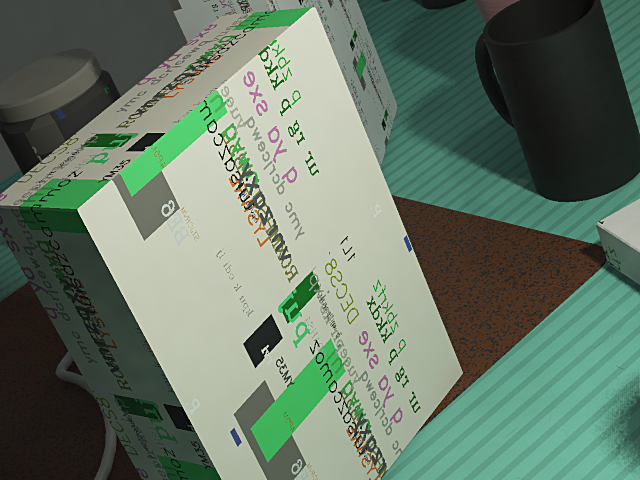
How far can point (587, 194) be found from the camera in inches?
31.07

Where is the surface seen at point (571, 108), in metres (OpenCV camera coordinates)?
(0.140, -0.073, 0.762)

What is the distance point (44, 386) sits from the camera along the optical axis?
0.841 metres

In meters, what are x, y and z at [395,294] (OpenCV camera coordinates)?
(0.036, 0.026, 0.647)

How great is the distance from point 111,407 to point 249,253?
0.090 metres

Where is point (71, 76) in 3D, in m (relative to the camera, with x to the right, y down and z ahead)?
(-0.166, -0.109, 0.911)

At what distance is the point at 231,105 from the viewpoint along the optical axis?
1.836 feet

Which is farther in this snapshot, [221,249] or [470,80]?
[470,80]

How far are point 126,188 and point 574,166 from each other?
1.121 feet

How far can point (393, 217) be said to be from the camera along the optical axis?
64.3cm

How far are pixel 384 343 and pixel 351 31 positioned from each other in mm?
341

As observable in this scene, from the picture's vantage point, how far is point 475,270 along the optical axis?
30.30 inches

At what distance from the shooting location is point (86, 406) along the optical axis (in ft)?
2.632

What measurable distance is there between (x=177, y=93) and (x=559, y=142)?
0.935ft

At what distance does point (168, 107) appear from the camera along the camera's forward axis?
557 millimetres

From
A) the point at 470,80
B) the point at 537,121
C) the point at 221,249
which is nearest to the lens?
the point at 221,249

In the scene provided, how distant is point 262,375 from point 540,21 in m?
0.330

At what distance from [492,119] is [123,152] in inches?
17.22

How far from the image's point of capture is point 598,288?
0.713 meters

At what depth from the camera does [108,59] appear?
4028 mm

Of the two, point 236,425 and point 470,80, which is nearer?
point 236,425

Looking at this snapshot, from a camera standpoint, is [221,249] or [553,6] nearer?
[221,249]

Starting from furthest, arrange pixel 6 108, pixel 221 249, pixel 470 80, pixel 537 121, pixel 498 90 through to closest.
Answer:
pixel 470 80, pixel 6 108, pixel 498 90, pixel 537 121, pixel 221 249
